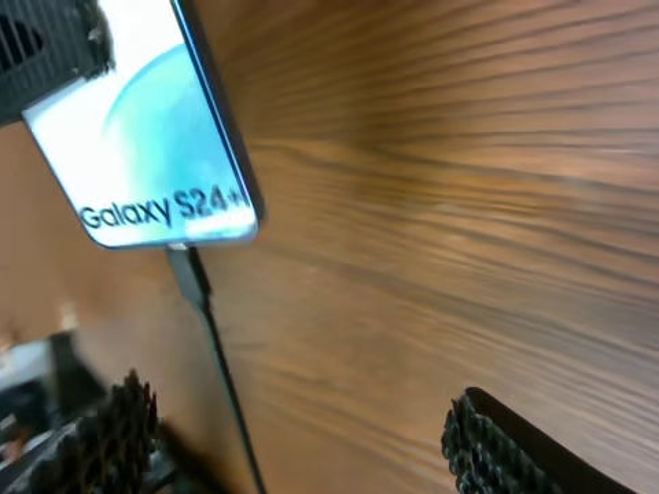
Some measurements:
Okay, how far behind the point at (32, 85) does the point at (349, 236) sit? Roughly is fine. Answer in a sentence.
Behind the point at (32, 85), at a greater camera distance, sits the point at (349, 236), by 145 millimetres.
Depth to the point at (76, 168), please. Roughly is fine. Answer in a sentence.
The distance between the camera and the point at (76, 168) comes out to 143 millimetres.
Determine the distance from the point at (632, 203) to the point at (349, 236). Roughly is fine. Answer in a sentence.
Measured point to point, the point at (632, 203) and the point at (349, 236) are 144 millimetres apart.
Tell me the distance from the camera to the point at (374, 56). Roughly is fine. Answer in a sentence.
The point at (374, 56) sits 230 millimetres from the camera.
